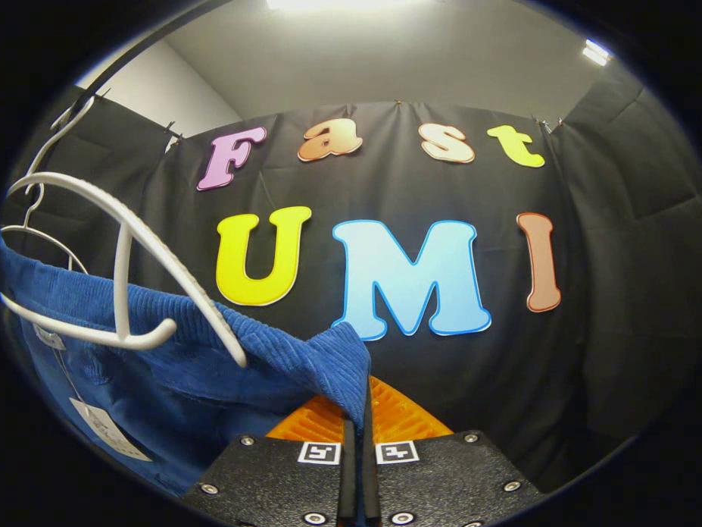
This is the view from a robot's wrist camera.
1. How far is the spot at (525, 199) from me, looking through this camera? Answer in a sentence.
From the viewpoint of this photo, the spot at (525, 199) is 55.5 centimetres away.
2. Need depth of the spot at (264, 116) from the camera. Answer in a sentence.
The distance between the lens and the spot at (264, 116) is 83.3 centimetres.
3. For the log: distance between the spot at (525, 199) and the spot at (166, 229)? Answer in a sentence.
distance from the spot at (525, 199) to the spot at (166, 229) is roughly 119.2 centimetres
4. What is the distance between the camera and the spot at (176, 300)? Answer in a sentence.
The photo places the spot at (176, 300) at a depth of 11.6 centimetres.
5. Tell me the distance from the viewpoint to the spot at (233, 244). Answer in a sentence.
In this image, the depth of the spot at (233, 244) is roughly 63.6 centimetres.
6. The spot at (166, 229) is how far from the camera? Answer in a sentence.
In camera coordinates, the spot at (166, 229) has a depth of 68.4 centimetres.
7. How far is the spot at (233, 244) away from the spot at (264, 116)? Answer in a sentence.
Measured point to point, the spot at (233, 244) and the spot at (264, 116) are 69.9 centimetres apart.
